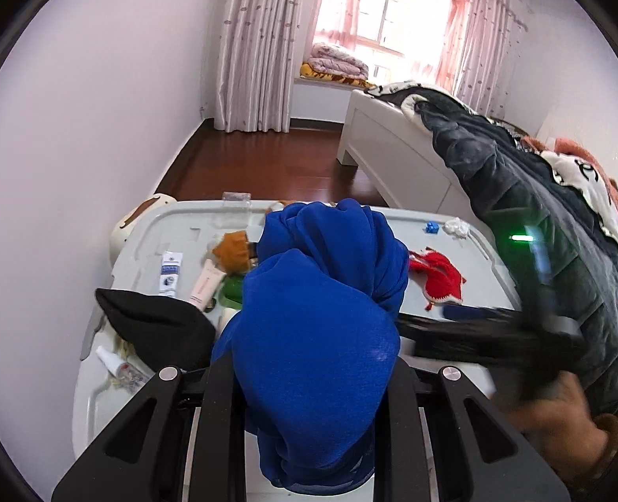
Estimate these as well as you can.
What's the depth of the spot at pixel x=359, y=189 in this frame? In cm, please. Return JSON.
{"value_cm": 125.1}
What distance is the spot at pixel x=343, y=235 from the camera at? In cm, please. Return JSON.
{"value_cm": 10.3}
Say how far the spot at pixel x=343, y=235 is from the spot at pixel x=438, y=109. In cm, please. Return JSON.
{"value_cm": 87.3}
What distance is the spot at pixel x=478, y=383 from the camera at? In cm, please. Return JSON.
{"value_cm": 20.6}
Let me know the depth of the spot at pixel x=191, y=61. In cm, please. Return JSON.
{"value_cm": 95.4}
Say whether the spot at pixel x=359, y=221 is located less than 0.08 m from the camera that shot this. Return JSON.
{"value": false}
